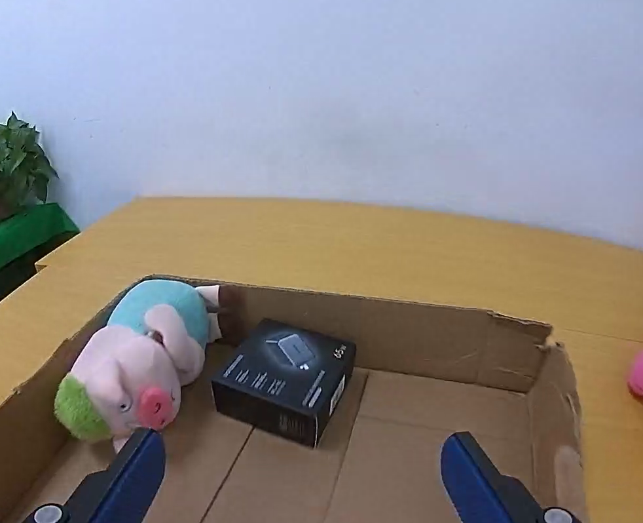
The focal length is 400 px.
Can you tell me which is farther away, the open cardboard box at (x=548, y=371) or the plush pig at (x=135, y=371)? The open cardboard box, by depth.
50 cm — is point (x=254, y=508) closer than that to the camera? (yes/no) Yes
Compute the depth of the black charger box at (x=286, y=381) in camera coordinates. Its depth is about 32.9 cm.
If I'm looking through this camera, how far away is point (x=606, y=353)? Close to 42.7 cm.
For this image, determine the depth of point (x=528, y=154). It's 75.5 cm away.
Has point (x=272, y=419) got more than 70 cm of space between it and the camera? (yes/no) No
